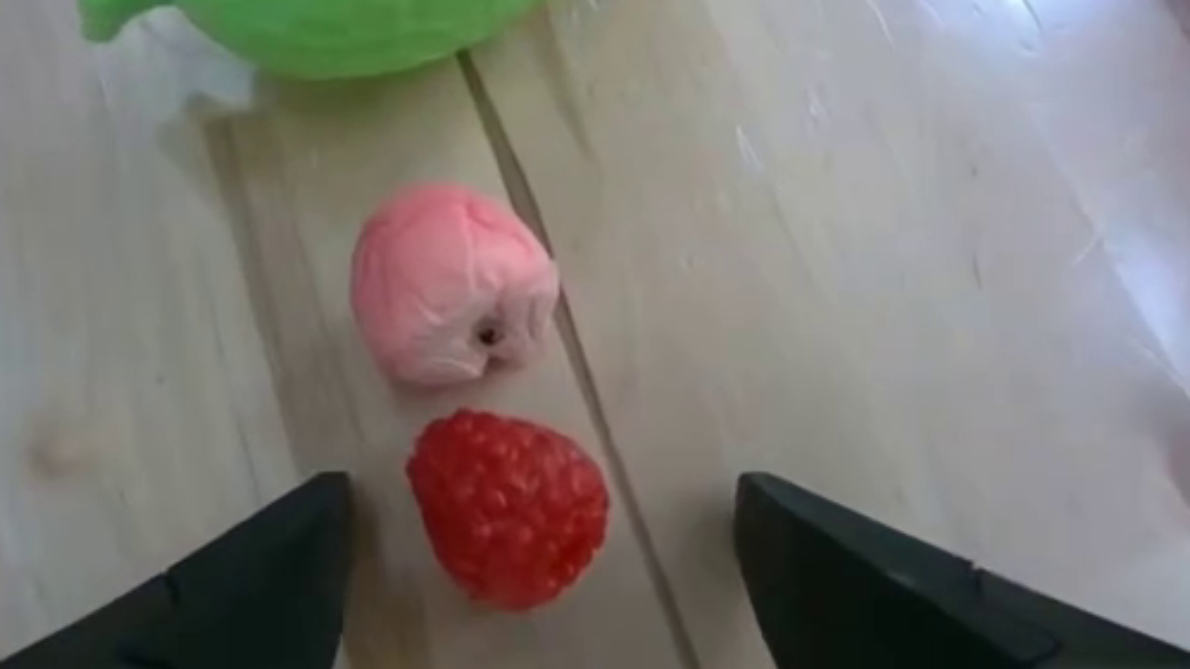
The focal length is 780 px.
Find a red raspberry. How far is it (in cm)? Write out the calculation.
Position in the image: (508, 503)
Endpoints: (481, 410), (548, 601)
Size in the image = sqrt((548 - 481)**2 + (601 - 410)**2) = 202 px
True size ~ 2.6 cm
Depth = focal length * true size / size in the image = 780 * 2.6 / 202 = 10.0 cm
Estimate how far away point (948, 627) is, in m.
0.065
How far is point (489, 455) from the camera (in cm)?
9.7
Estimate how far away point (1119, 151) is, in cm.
12.8
